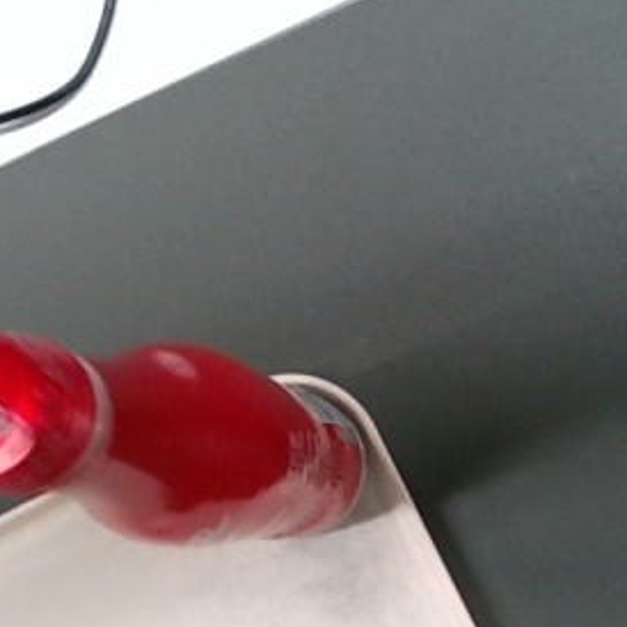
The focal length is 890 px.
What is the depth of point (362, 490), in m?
0.319
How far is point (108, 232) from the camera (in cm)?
34.7
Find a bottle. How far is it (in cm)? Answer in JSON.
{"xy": [179, 445], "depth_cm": 17.6}
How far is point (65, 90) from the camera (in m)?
0.371
